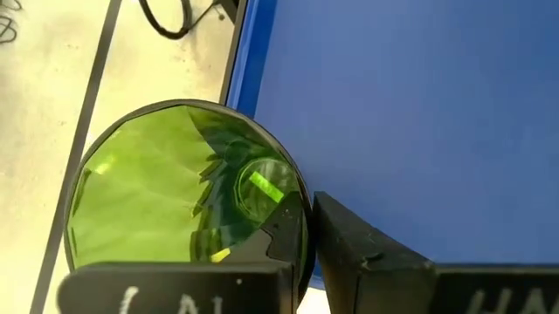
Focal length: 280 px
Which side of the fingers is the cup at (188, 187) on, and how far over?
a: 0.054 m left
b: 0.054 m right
a: 0.054 m left
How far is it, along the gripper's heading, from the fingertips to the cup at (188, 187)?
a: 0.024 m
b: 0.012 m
a: 0.024 m
